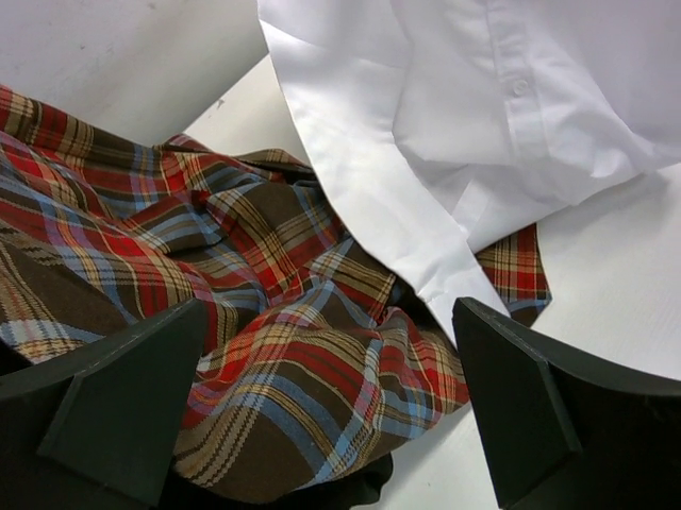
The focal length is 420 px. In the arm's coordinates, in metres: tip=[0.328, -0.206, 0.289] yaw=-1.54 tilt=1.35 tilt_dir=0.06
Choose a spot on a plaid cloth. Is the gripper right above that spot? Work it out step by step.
Plaid cloth: pixel (317, 374)
Where the gripper would land: (358, 360)
Error right in the picture ≈ -0.017 m
Error up in the picture ≈ -0.010 m
Picture right, in the arm's axes = (cos(yaw), sin(yaw)) = (cos(-1.54), sin(-1.54)) = (0.031, -1.000)
Picture up, in the arm's axes = (-sin(yaw), cos(yaw)) = (1.000, 0.031)
Move = error right × picture right + error up × picture up = -0.017 × (0.031, -1.000) + (-0.010) × (1.000, 0.031) = (-0.011, 0.017) m
Target = tip + move = (0.328, -0.206) + (-0.011, 0.017) = (0.317, -0.189) m
Distance to move = √((-0.011)² + 0.017²) = 0.02025 m
Lined up (within 0.02 m)? 0.02025 ≥ 0.02, so no
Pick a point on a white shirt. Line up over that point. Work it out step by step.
White shirt: pixel (454, 121)
Where the gripper would land: (358, 360)
Error right in the picture ≈ 0.088 m
Error up in the picture ≈ 0.243 m
Picture right, in the arm's axes = (cos(yaw), sin(yaw)) = (cos(-1.54), sin(-1.54)) = (0.031, -1.000)
Picture up, in the arm's axes = (-sin(yaw), cos(yaw)) = (1.000, 0.031)
Move = error right × picture right + error up × picture up = 0.088 × (0.031, -1.000) + 0.243 × (1.000, 0.031) = (0.246, -0.080) m
Target = tip + move = (0.328, -0.206) + (0.246, -0.080) = (0.574, -0.286) m
Distance to move = √(0.246² + (-0.080)²) = 0.259 m
Lined up to begin with (within 0.02 m)? 0.259 ≥ 0.02, so no
